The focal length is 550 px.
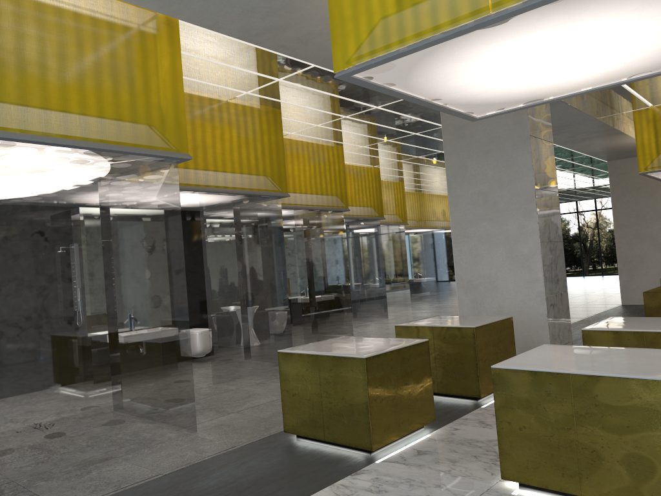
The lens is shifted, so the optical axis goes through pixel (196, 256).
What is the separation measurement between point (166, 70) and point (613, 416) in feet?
20.9

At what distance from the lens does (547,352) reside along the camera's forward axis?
565 centimetres

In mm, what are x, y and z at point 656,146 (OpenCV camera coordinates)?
(12541, -3001, 15021)

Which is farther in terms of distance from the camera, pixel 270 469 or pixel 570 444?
pixel 270 469

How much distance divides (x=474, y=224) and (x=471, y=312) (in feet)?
5.83

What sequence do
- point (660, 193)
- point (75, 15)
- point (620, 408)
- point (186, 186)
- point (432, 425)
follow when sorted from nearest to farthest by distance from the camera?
point (620, 408) → point (75, 15) → point (432, 425) → point (186, 186) → point (660, 193)

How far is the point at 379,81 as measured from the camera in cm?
596

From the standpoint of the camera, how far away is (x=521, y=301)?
10.5 m

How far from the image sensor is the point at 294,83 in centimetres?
1118

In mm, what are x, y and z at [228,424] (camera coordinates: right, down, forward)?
(450, 2446, 8014)

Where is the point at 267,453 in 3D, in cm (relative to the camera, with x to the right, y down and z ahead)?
(85, 238, 666)

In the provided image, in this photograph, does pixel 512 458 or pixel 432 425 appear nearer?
pixel 512 458

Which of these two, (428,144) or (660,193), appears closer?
(428,144)

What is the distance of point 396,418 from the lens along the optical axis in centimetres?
653

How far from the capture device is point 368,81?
19.4ft

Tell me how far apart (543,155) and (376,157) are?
8.95 meters

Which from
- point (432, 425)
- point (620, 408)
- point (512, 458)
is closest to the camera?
point (620, 408)

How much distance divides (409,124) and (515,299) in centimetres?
631

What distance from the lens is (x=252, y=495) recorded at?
17.8ft

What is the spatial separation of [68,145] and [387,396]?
15.7 ft

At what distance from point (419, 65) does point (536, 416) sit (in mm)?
3495

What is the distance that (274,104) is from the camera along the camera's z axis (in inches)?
488

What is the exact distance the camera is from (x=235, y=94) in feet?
37.7
